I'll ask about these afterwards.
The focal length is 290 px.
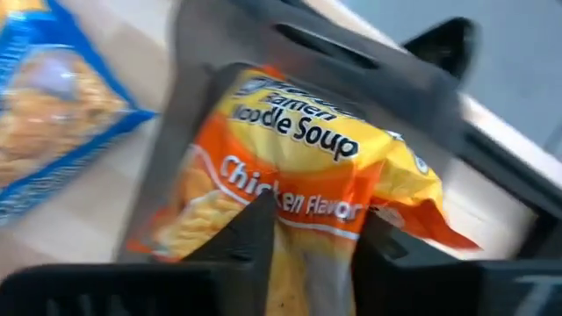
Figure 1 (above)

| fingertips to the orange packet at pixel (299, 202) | 0.9 in |
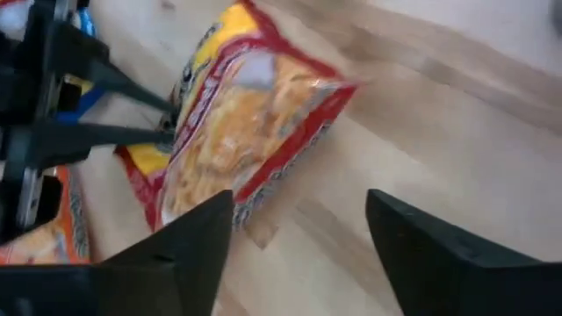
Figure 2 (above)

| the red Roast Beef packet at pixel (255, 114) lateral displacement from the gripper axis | Left: 0.8 in |
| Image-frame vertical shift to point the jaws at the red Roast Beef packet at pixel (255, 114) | Up |
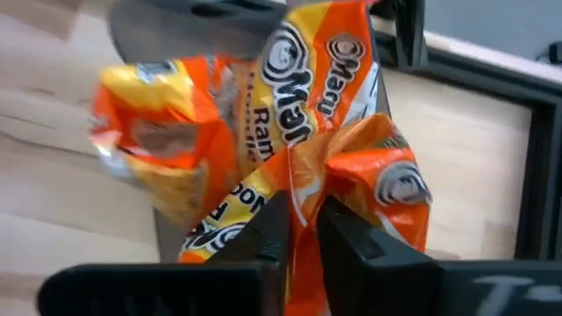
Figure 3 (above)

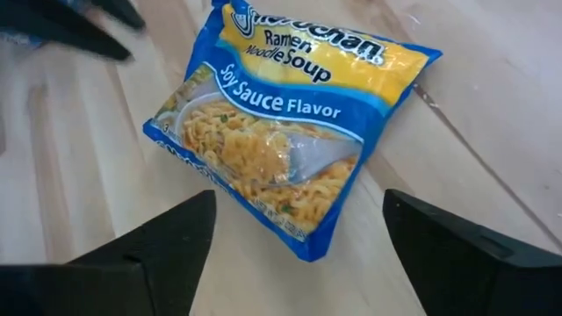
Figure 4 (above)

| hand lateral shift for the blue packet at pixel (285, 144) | Left: 0.3 in |
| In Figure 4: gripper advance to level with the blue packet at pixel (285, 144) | 1.4 in |
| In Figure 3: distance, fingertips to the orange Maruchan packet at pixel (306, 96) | 1.6 in |
